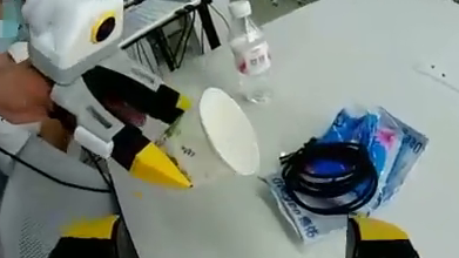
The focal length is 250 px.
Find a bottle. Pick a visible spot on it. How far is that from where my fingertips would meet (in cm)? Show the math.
Where the fingertips would meet: pixel (249, 210), depth ≈ 12.8 cm
Bottle: pixel (249, 47), depth ≈ 36.3 cm
Ahead = object depth − fingertip depth = 36.3 − 12.8 = 23.5 cm
Right of the fingertips ≈ 1.9 cm
Down from the fingertips ≈ -14.9 cm
Total distance = √(ahead² + right² + down²) = √(23.5² + 1.9² + (-14.9)²) = 27.9 cm
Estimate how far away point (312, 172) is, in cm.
28.2
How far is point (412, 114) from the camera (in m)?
0.316
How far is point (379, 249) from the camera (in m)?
0.070
